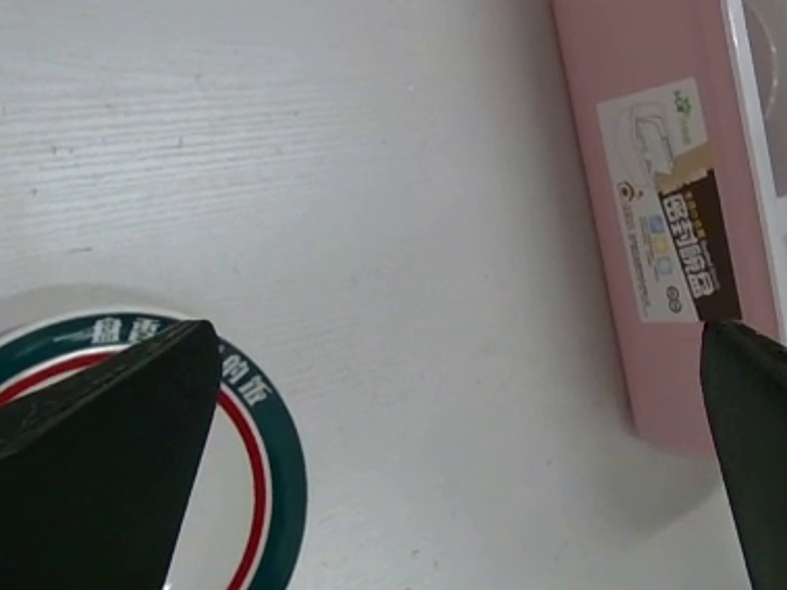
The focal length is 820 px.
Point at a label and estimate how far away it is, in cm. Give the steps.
Position in the image: (667, 196)
Opposite edges: (646, 89), (691, 320)
Size in pixels = √((691 − 646)² + (320 − 89)²) = 235 px
True size ≈ 14.8 cm
Distance = focal length × true size ÷ size in pixels = 820 × 14.8 ÷ 235 = 51.6 cm
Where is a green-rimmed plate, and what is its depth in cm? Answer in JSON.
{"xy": [241, 532], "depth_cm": 38.0}
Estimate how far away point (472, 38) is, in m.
0.512
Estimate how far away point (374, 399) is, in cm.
44.3
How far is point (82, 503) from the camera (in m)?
0.101
